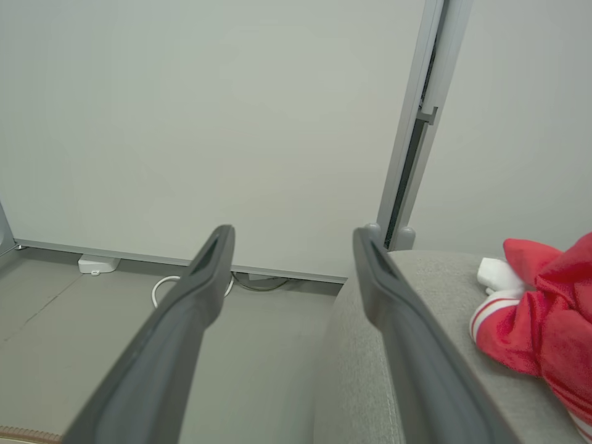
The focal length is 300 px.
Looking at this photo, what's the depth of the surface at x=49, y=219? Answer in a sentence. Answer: The z-distance from the camera to the surface at x=49, y=219 is 76.2 cm.
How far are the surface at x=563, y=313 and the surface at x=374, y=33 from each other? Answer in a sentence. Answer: The segment joining the surface at x=563, y=313 and the surface at x=374, y=33 has a length of 50.9 cm.
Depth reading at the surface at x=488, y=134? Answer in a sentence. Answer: The range from the camera to the surface at x=488, y=134 is 57.9 cm.
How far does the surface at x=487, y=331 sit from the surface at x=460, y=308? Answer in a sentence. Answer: The surface at x=487, y=331 lies at a distance from the surface at x=460, y=308 of about 6.1 cm.
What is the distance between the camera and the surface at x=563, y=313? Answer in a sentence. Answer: The surface at x=563, y=313 appears at a camera distance of 20.6 cm.
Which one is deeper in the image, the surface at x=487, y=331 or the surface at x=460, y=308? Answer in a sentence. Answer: Measured from the camera, the farther of the surface at x=460, y=308 and the surface at x=487, y=331 is the surface at x=460, y=308.
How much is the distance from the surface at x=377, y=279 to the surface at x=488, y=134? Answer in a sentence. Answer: From the surface at x=377, y=279 to the surface at x=488, y=134 it is 63.9 cm.
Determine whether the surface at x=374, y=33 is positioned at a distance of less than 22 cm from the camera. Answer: No
